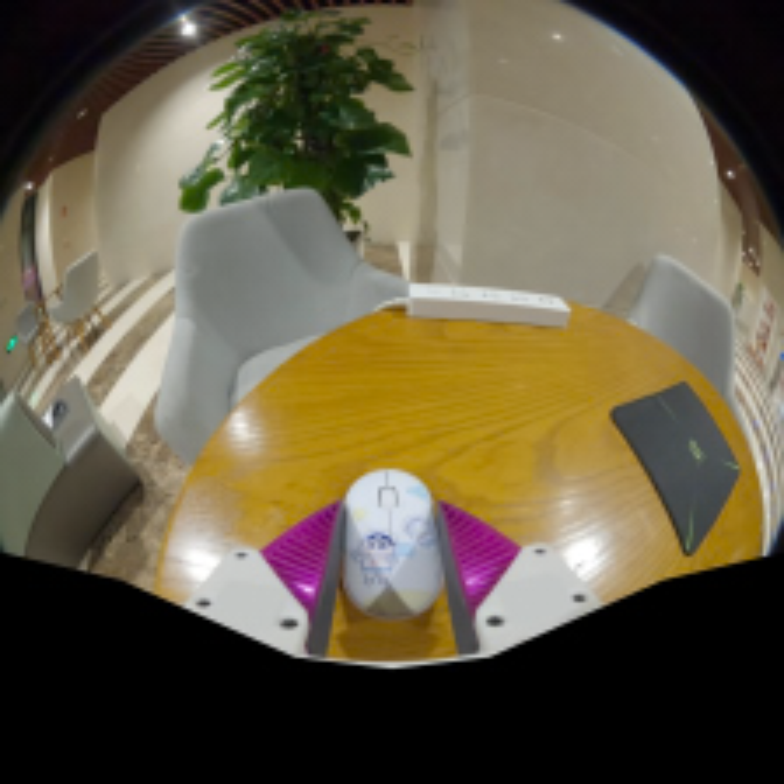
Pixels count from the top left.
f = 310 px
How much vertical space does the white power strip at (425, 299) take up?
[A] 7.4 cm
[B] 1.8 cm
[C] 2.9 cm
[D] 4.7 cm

C

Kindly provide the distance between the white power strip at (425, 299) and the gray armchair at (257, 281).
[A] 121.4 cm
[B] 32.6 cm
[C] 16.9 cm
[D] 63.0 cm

D

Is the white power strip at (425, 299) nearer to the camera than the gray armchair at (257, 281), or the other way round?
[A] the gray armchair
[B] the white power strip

B

